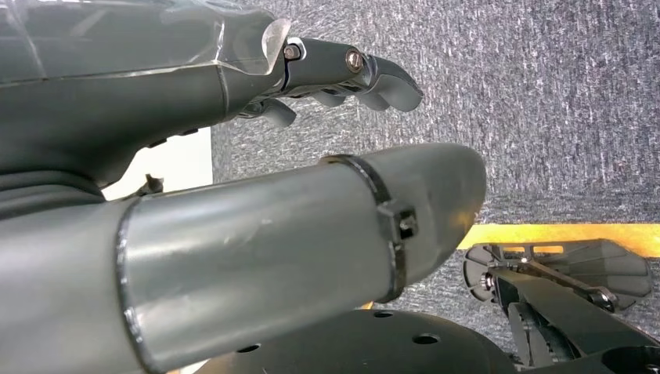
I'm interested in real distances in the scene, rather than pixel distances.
Point <434, 295> and point <600, 146> sit about 37.7 centimetres from each other.
The distance from point <575, 134> to point <546, 37> is 16.1 centimetres.
Of the pair point <354, 17> and point <546, 37>, the one farther out is point <354, 17>.
Seen from the camera, point <575, 134> lies at a depth of 50.6 centimetres.
